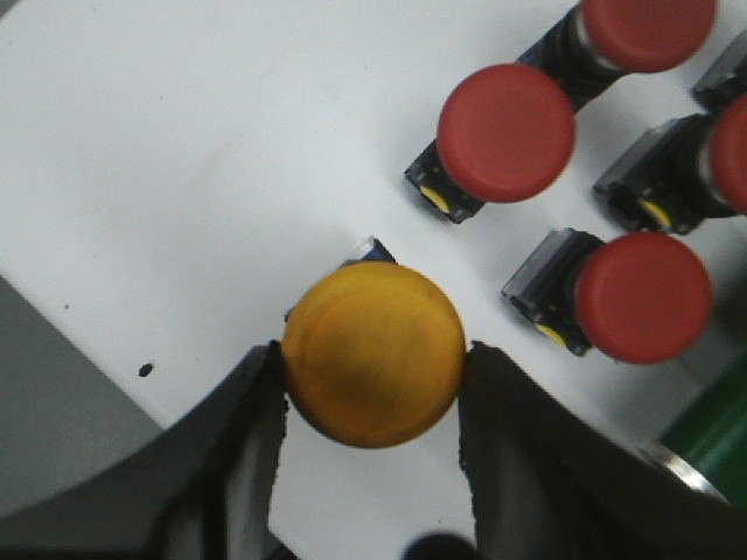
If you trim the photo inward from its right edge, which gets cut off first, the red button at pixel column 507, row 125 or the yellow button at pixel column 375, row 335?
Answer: the red button
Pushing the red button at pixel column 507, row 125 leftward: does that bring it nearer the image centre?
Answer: yes
